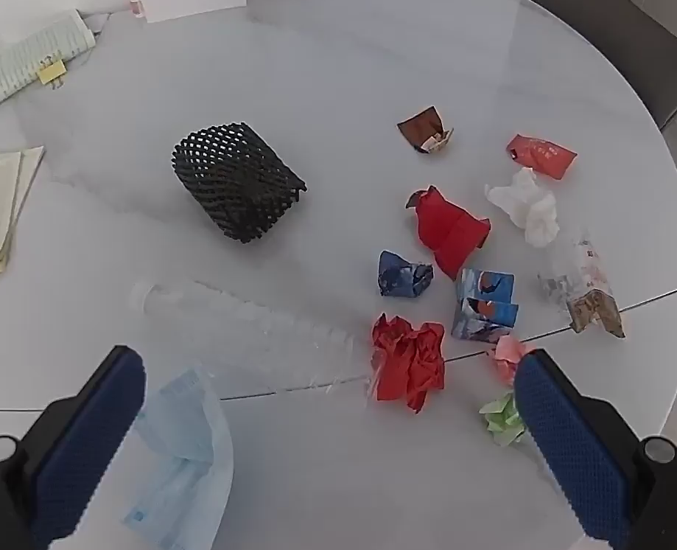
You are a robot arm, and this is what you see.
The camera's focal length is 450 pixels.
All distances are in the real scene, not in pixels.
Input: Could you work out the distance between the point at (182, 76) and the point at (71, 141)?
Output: About 0.182 metres.
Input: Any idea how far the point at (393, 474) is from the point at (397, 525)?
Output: About 0.042 metres.
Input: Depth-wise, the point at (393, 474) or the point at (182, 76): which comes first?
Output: The point at (393, 474).
